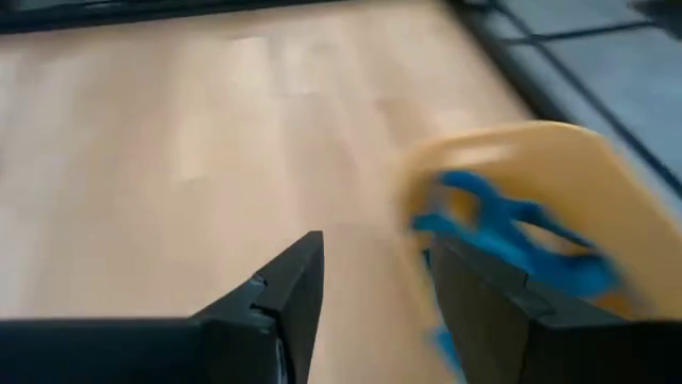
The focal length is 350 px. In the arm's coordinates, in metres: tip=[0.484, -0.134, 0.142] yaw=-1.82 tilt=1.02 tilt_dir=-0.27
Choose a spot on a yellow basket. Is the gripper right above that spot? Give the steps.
Yellow basket: at (552, 164)
Where the gripper would land: (348, 352)
Error right in the image ≈ 0.137 m
Error up in the image ≈ 0.106 m
Image right, in the arm's axes = (cos(yaw), sin(yaw)) = (cos(-1.82), sin(-1.82)) = (-0.247, -0.969)
Image up, in the arm's axes = (-sin(yaw), cos(yaw)) = (0.969, -0.247)
Move = error right * image right + error up * image up = 0.137 * (-0.247, -0.969) + 0.106 * (0.969, -0.247) = (0.069, -0.159) m
Goal = tip + move = (0.484, -0.134) + (0.069, -0.159) = (0.553, -0.293) m
Length of the move = sqrt(0.069^2 + (-0.159)^2) = 0.173 m
Lined up (within 0.02 m)? 0.173 >= 0.02, so no
